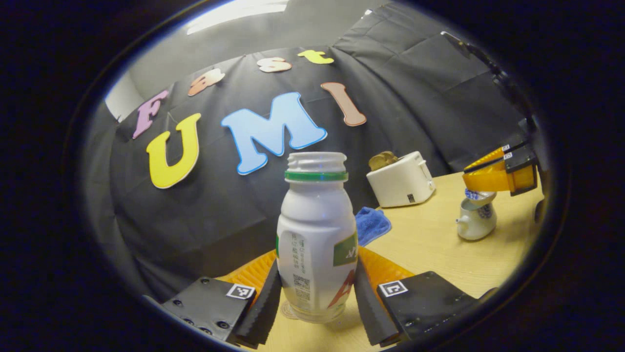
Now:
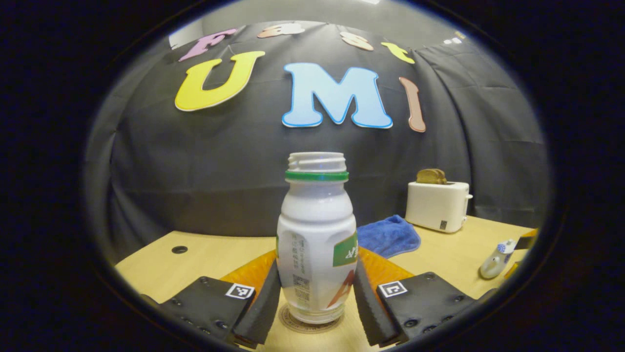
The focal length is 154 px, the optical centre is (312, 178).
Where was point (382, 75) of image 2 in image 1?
[304, 90]
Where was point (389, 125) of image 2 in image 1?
[325, 135]
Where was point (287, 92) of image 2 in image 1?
[232, 145]
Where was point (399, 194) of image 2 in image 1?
[364, 187]
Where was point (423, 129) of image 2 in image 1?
[362, 120]
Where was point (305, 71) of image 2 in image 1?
[239, 120]
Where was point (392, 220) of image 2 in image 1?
[362, 213]
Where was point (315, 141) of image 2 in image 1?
[269, 177]
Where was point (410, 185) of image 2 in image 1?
[368, 175]
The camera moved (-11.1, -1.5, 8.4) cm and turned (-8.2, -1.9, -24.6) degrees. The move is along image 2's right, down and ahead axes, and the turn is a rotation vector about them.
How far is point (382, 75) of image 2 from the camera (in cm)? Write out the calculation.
In image 1: (304, 90)
Lens distortion: too large to triangulate
Depth ≈ 45.8 cm
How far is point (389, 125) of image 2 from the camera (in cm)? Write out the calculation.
In image 1: (325, 135)
Lens distortion: too large to triangulate
Depth ≈ 45.4 cm
